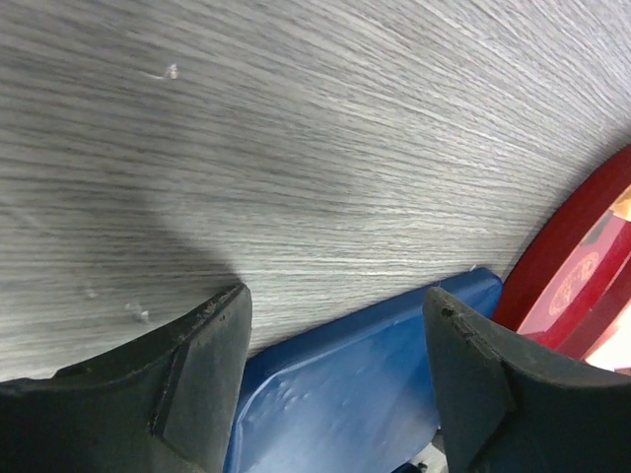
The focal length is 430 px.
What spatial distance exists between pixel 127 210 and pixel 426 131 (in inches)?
4.27

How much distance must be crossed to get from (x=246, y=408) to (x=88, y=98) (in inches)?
4.95

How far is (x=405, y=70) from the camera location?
140mm

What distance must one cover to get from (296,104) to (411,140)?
5.5cm

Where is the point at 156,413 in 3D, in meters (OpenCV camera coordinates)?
(-0.028, 0.031, 0.076)

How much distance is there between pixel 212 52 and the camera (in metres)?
0.104

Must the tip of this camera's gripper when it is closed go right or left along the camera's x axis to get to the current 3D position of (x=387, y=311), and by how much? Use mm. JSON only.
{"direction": "right", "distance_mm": 28}

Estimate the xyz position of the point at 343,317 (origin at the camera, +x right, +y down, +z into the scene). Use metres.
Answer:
(0.013, 0.037, 0.195)

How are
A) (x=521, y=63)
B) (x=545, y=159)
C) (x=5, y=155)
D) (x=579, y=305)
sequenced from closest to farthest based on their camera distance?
(x=5, y=155) → (x=521, y=63) → (x=545, y=159) → (x=579, y=305)

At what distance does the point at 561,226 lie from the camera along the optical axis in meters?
0.265

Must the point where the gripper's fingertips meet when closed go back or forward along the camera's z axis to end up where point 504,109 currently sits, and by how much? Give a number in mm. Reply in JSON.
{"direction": "forward", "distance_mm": 34}

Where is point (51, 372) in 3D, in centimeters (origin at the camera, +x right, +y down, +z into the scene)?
(-7.5, 3.9, 12.5)

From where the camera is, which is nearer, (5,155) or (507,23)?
(5,155)

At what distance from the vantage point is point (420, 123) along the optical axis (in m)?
0.157

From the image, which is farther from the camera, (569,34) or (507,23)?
(569,34)

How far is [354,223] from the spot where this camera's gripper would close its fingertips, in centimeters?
3.0

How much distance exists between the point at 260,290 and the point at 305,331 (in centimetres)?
3.9

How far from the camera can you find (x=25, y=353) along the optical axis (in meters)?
0.118

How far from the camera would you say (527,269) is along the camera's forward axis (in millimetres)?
271

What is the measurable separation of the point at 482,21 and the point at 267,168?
94 mm

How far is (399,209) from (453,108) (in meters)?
0.045

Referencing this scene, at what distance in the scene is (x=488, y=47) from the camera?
15.7 cm

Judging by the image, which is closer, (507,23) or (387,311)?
(507,23)

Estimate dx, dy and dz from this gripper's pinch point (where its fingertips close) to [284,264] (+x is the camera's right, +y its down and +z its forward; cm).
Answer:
(-1.8, -0.9, 0.6)

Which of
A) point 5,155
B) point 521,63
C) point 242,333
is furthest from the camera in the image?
point 521,63

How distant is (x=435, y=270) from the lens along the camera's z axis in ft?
0.726

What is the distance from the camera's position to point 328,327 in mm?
189
